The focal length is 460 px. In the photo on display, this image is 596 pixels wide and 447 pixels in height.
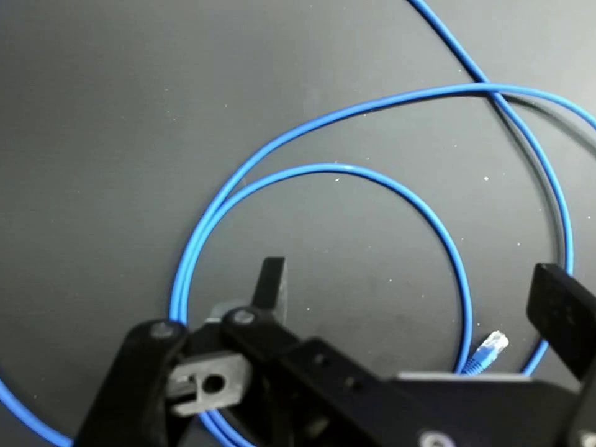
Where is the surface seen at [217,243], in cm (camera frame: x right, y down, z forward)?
(-5.5, 1.3, 31.6)

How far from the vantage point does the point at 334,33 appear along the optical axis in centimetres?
33.0

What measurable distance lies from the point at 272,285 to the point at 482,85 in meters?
0.282

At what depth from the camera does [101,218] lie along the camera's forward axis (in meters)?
0.305

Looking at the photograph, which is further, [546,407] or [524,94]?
[524,94]

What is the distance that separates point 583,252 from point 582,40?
17.5cm

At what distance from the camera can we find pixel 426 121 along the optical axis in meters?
0.341

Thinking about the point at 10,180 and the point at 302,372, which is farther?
the point at 10,180

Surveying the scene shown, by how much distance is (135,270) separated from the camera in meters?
0.308

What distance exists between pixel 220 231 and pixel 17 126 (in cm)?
14.1

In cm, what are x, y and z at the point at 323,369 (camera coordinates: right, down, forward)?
(0.5, 2.9, 8.9)

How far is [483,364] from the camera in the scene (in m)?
0.333

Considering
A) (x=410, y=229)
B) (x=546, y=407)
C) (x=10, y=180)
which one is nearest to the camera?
(x=546, y=407)

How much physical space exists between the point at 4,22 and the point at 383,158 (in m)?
0.261

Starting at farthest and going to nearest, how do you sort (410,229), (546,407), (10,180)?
(410,229)
(10,180)
(546,407)

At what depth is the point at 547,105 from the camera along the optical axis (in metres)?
0.358

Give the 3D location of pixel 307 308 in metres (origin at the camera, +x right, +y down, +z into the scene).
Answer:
(0.007, 0.061, 0.326)

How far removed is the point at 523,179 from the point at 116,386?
34.7 cm

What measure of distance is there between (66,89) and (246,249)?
0.154 metres

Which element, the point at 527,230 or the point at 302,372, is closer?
the point at 302,372

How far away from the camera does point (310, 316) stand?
327mm

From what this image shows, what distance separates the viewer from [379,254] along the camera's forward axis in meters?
0.335

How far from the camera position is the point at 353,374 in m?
0.088
